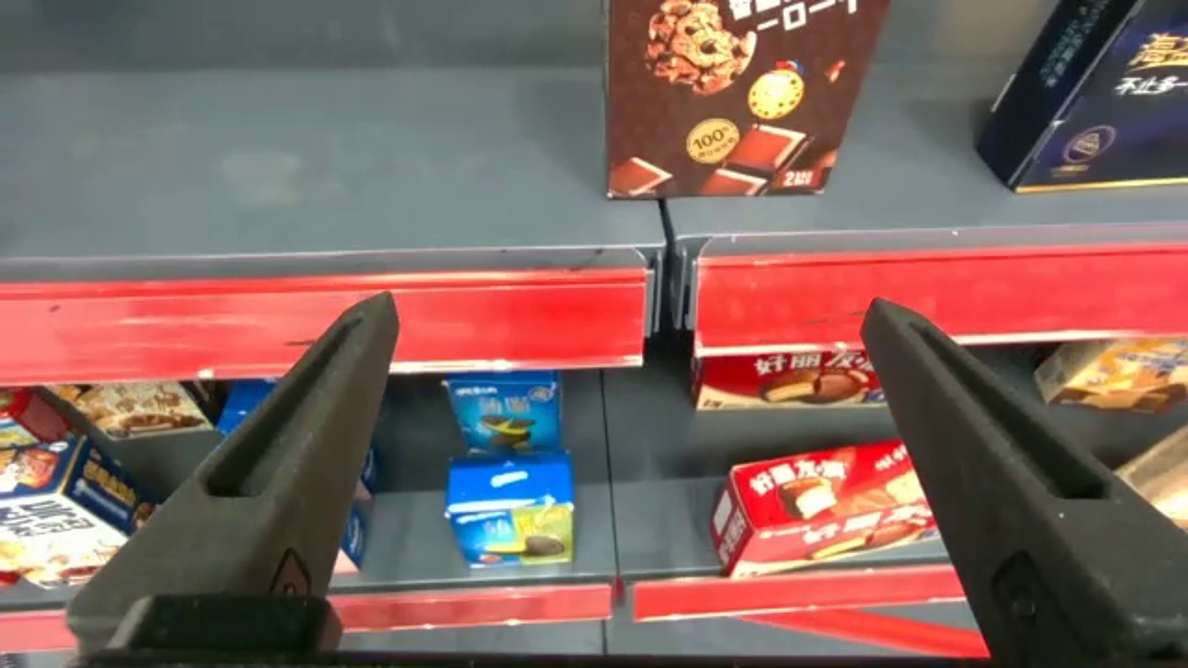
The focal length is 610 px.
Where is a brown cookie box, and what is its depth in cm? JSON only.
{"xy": [715, 130], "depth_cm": 22.0}
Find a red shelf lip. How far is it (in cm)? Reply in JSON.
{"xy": [1049, 294], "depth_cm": 23.7}
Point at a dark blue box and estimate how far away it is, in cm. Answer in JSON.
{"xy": [1086, 130], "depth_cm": 22.9}
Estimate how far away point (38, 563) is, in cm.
50.7
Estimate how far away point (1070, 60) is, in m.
0.219
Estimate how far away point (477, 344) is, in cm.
23.8
